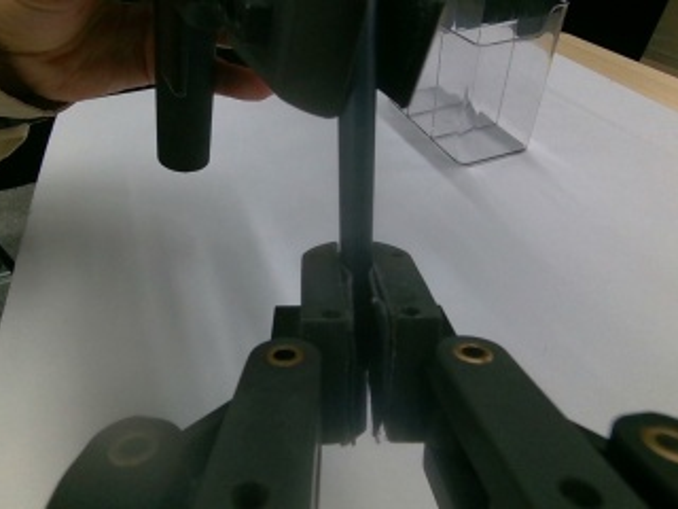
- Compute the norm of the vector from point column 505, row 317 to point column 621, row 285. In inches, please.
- It's about 2.7 inches.
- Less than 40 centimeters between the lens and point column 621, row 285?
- Yes.
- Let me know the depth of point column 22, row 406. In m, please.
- Roughly 0.207 meters.
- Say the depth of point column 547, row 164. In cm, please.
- The camera is 33.1 centimeters from point column 547, row 164.
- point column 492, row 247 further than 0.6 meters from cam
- No.
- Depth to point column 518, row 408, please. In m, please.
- Around 0.059 meters.
